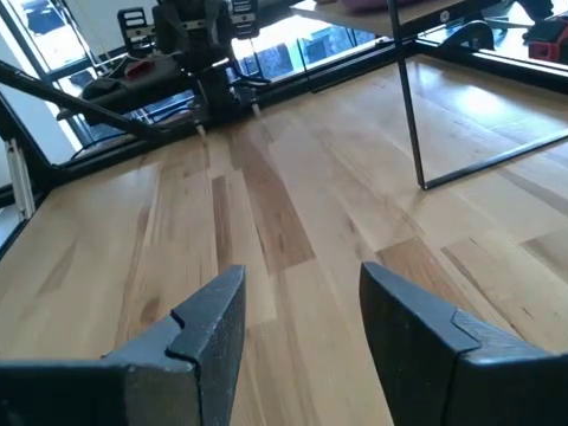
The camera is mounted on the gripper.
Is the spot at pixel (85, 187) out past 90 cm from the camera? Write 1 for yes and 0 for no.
0
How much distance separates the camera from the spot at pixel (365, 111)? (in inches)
22.1 in
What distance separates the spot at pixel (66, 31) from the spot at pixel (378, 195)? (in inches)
136.0 in
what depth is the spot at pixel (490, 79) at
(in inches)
20.5 in
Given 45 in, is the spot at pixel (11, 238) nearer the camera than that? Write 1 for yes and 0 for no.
1
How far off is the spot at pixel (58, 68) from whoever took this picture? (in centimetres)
304.0 cm
